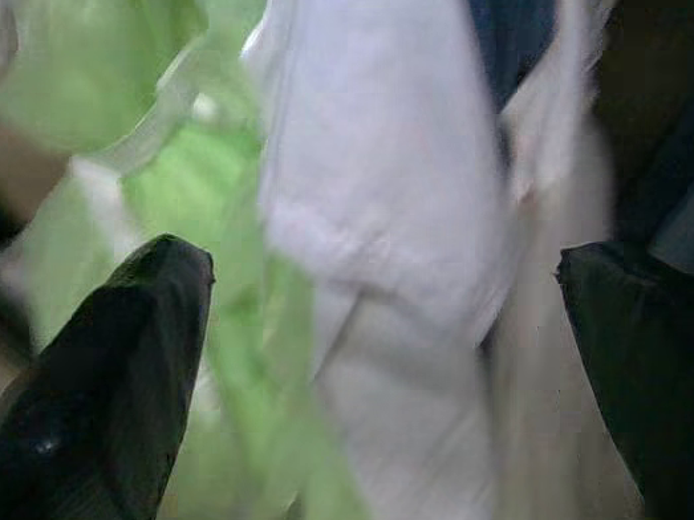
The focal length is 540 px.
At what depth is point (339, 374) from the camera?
12.13 inches

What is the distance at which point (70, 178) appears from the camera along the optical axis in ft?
1.29

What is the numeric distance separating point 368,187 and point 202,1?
16.6 centimetres

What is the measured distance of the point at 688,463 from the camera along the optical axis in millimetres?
70

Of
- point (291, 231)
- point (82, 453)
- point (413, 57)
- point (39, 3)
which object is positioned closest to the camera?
point (82, 453)

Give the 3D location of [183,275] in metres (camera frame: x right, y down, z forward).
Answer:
(-0.026, 0.002, 0.086)

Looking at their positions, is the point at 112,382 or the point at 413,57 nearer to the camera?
the point at 112,382

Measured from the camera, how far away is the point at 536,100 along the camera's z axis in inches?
9.23

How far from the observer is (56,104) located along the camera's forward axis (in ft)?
1.11

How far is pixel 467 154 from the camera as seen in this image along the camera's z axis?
0.586 feet

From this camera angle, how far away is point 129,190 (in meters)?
0.39

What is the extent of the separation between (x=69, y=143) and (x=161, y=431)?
34.4 cm

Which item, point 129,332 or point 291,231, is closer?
point 129,332

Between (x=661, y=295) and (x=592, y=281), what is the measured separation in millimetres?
18

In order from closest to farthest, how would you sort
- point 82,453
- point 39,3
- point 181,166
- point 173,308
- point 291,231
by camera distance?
point 82,453 < point 173,308 < point 291,231 < point 39,3 < point 181,166

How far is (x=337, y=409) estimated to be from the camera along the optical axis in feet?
1.06

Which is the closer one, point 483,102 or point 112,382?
point 112,382

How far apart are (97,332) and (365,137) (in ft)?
0.43

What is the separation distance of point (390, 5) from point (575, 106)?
4.88 inches

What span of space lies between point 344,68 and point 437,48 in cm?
2.9

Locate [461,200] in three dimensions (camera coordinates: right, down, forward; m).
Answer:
(0.041, -0.021, 0.190)

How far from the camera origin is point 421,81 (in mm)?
161

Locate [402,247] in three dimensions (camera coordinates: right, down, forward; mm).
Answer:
(22, -5, 210)
